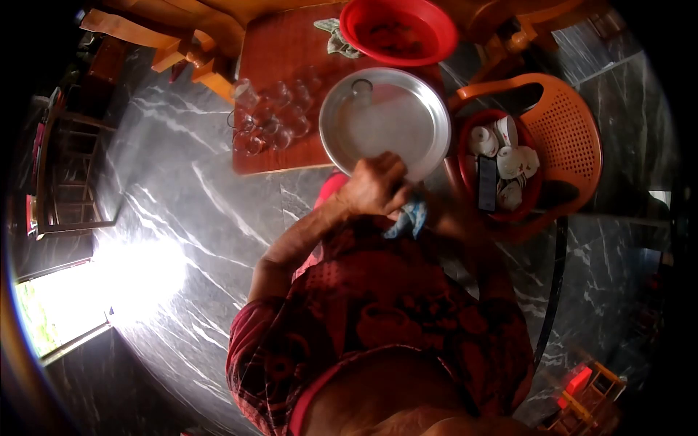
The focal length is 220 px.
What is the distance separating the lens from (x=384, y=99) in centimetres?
50.2

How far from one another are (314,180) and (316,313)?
0.838m

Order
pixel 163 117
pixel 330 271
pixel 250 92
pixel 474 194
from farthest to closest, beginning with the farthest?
pixel 163 117, pixel 474 194, pixel 250 92, pixel 330 271

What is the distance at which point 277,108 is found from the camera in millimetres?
514

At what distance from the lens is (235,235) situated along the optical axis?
39.73 inches

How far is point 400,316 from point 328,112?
473 mm

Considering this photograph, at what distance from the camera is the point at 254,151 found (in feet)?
1.709

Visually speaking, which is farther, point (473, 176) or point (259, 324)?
point (473, 176)

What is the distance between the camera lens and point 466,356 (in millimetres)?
181

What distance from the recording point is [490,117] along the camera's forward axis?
22.15 inches

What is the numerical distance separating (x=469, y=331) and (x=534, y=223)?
550 millimetres

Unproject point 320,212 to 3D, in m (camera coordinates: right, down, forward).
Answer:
(-0.045, -0.009, 0.359)

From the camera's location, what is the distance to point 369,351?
0.179m

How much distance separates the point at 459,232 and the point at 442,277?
105mm

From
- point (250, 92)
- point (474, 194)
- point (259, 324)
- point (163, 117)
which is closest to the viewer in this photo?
point (259, 324)

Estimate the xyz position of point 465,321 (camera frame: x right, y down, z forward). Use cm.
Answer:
(14.5, 12.8, 23.0)

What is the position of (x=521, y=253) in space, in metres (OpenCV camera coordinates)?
(0.996, 0.201, 0.995)

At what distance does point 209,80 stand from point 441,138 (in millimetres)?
887

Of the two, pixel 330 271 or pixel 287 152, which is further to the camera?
pixel 287 152

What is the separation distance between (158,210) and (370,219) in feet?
4.706

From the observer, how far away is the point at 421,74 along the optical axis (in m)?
0.503

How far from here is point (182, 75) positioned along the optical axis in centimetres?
100.7

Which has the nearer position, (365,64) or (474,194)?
(365,64)
